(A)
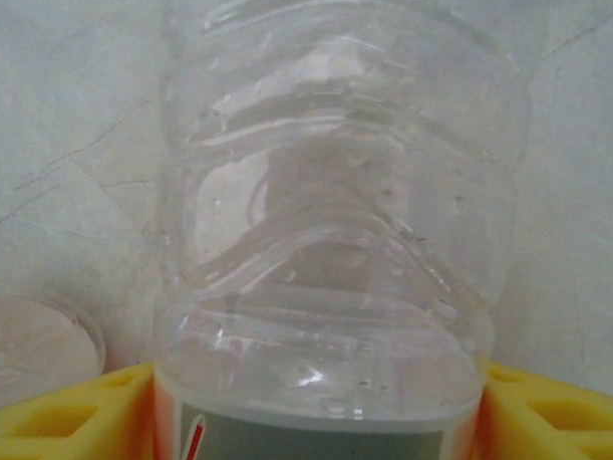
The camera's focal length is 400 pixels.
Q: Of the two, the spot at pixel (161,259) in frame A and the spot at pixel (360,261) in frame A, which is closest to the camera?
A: In the depth comparison of the spot at pixel (161,259) in frame A and the spot at pixel (360,261) in frame A, the closer one is the spot at pixel (360,261) in frame A.
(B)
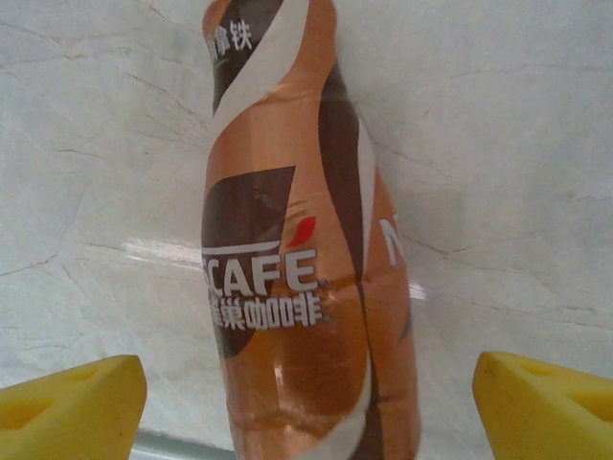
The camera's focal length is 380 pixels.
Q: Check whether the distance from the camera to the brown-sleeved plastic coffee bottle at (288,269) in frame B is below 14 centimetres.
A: Yep.
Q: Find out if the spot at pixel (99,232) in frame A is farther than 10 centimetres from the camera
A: Yep.
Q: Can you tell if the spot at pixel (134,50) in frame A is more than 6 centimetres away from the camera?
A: Yep.
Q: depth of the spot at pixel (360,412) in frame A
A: The z-distance from the camera to the spot at pixel (360,412) in frame A is 6.1 centimetres.
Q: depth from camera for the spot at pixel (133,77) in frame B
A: The scene depth at the spot at pixel (133,77) in frame B is 13.5 centimetres.
